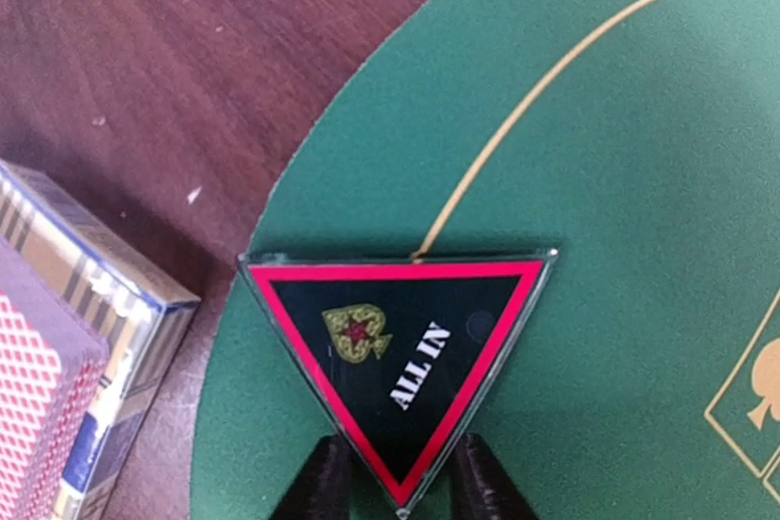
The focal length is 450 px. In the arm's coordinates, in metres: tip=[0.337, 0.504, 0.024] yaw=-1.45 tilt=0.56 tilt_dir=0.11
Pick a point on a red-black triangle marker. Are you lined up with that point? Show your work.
Red-black triangle marker: at (401, 345)
Spot straight below the gripper: (401, 457)
Offset right in the picture: about 0.000 m
Offset up in the picture: about 0.028 m
Picture right, in the arm's axes = (cos(yaw), sin(yaw)) = (cos(-1.45), sin(-1.45)) = (0.121, -0.993)
Picture up, in the arm's axes = (-sin(yaw), cos(yaw)) = (0.993, 0.121)
Move = offset right * picture right + offset up * picture up = 0.000 * (0.121, -0.993) + 0.028 * (0.993, 0.121) = (0.028, 0.003) m
Target = tip + move = (0.337, 0.504) + (0.028, 0.003) = (0.365, 0.507) m
Length of the move = sqrt(0.028^2 + 0.003^2) = 0.028 m
Lined up (within 0.02 m)? 0.028 >= 0.02, so no
